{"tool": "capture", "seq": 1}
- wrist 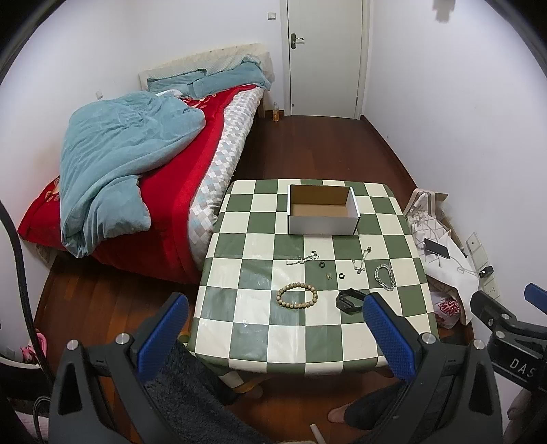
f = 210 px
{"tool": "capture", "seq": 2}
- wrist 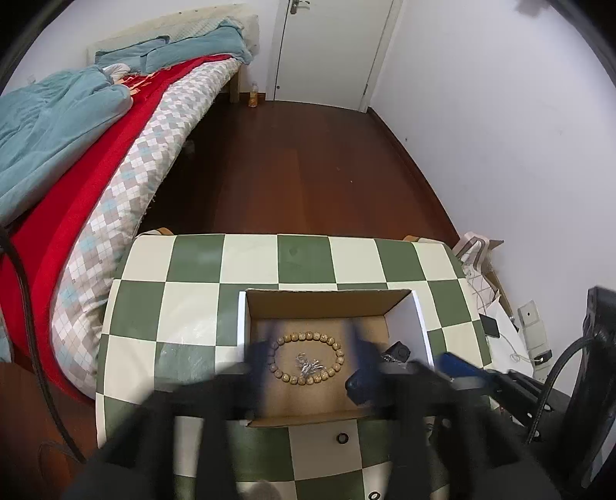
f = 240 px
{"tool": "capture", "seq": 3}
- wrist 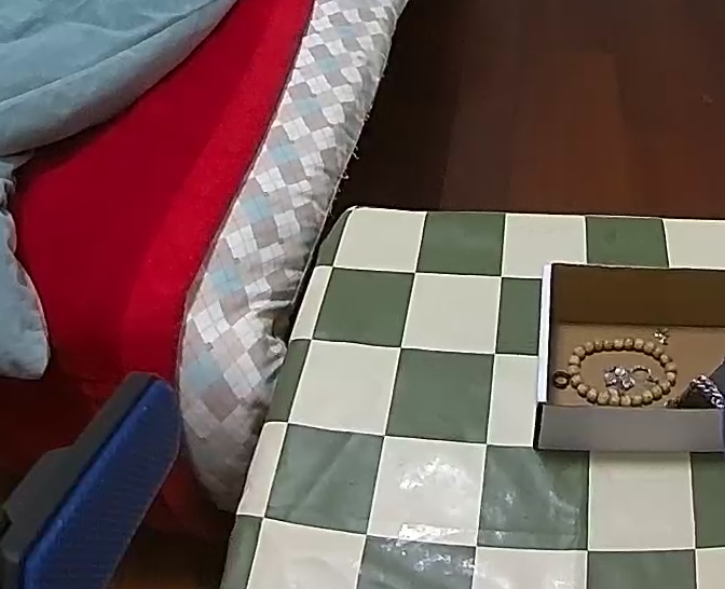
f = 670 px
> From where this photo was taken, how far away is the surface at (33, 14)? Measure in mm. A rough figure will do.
708
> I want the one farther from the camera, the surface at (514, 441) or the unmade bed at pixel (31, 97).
unmade bed at pixel (31, 97)
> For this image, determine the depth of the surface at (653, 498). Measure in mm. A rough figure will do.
428
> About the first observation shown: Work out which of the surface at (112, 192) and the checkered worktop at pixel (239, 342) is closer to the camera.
checkered worktop at pixel (239, 342)
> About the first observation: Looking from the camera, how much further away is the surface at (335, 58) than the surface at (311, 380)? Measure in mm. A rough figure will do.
970
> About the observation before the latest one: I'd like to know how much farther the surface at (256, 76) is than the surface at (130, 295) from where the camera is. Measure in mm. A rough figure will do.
1257
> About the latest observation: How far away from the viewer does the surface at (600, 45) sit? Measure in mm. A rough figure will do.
1559
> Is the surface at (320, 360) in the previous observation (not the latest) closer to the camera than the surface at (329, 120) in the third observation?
yes
